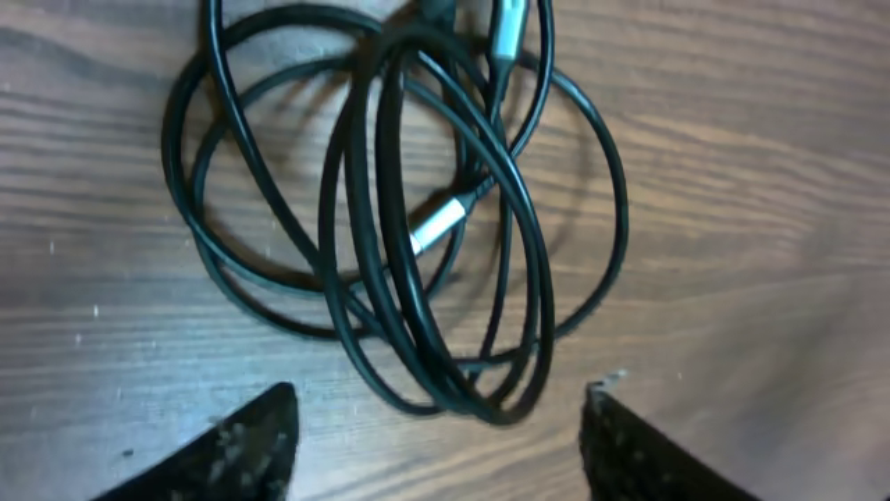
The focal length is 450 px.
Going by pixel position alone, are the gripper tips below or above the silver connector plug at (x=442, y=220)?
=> below
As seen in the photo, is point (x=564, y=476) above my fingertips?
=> no
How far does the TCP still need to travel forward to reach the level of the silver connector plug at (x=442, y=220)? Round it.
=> 8 cm
